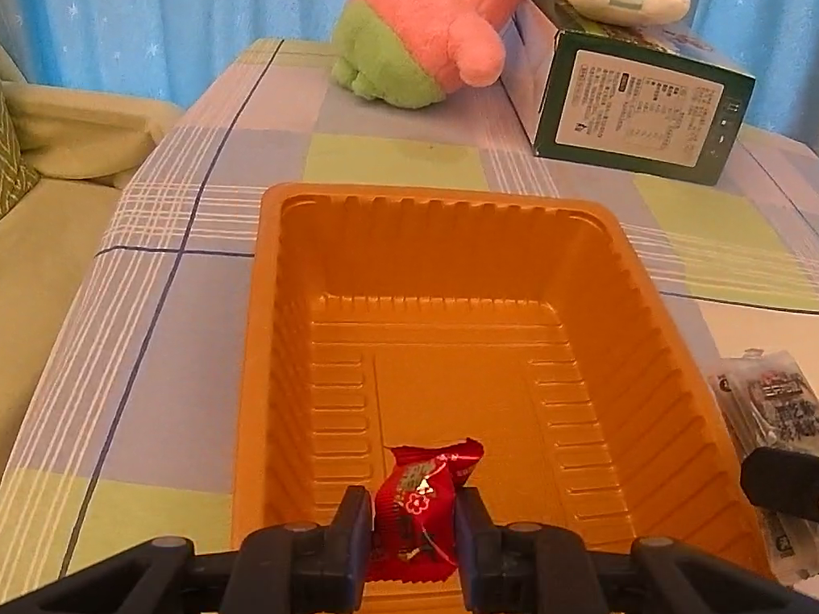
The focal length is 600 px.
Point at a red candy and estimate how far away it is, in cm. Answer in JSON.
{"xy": [424, 512], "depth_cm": 14.3}
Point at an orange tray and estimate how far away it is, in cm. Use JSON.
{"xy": [271, 361], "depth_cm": 24.4}
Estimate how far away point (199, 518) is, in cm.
25.8
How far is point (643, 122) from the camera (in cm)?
49.7
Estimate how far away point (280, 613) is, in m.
0.072
